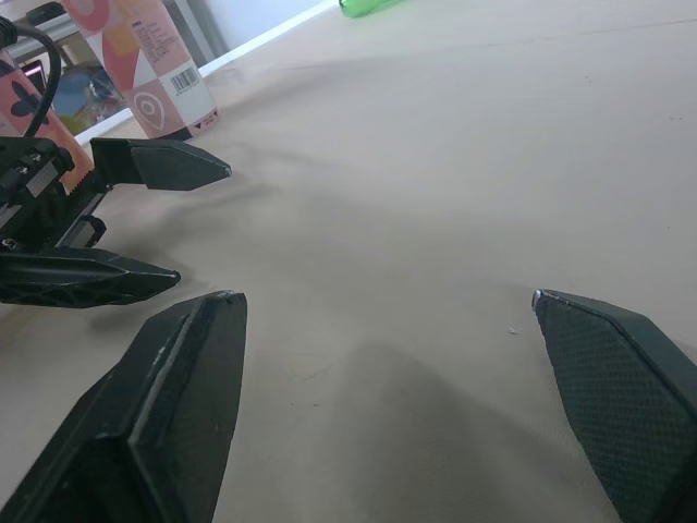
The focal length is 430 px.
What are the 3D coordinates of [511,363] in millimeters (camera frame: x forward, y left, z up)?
(94, -36, -22)

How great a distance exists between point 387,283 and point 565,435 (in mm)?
62

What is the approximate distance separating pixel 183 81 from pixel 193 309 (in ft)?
1.059

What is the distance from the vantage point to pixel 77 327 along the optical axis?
0.570ft

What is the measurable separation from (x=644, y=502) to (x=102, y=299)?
0.568 ft

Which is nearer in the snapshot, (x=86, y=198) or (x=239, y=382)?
(x=239, y=382)

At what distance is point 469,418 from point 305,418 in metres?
0.037

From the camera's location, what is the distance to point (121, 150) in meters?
0.218

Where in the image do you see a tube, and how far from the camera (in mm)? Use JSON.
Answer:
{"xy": [153, 61], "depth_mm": 322}

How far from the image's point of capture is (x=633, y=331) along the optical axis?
0.070 metres

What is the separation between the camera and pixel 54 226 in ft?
0.626

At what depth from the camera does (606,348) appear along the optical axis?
7.3cm

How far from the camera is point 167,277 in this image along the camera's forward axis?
15.7 cm

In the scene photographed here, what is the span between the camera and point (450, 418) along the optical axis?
0.089 metres

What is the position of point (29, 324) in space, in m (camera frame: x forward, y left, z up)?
(0.192, 0.147, -0.028)

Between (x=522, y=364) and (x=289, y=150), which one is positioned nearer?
(x=522, y=364)

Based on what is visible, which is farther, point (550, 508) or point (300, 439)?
point (300, 439)

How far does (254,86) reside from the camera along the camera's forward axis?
1.322ft
